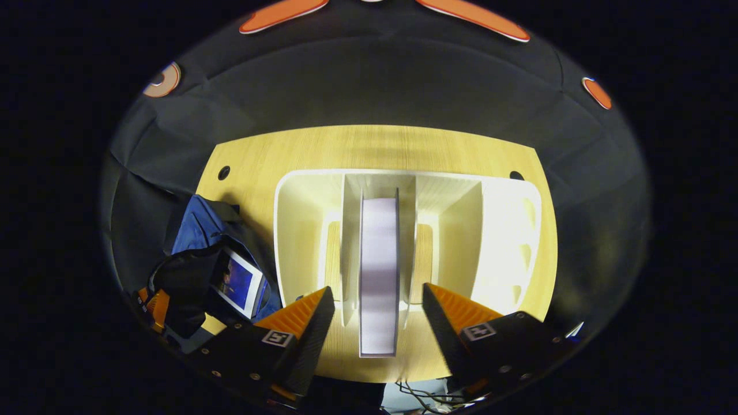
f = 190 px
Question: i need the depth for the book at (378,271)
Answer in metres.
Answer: 0.129 metres.

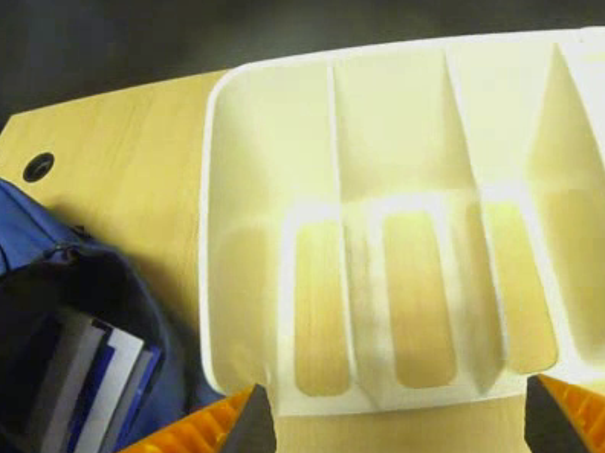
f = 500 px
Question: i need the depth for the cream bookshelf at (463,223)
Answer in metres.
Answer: 0.426 metres.

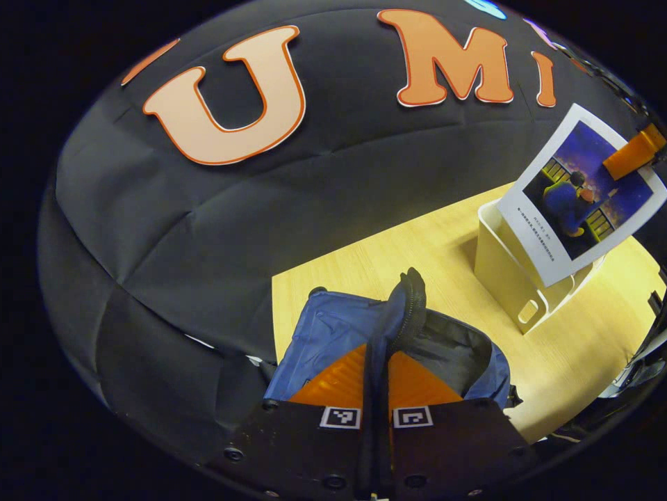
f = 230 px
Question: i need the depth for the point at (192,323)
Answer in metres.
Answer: 0.523 metres.

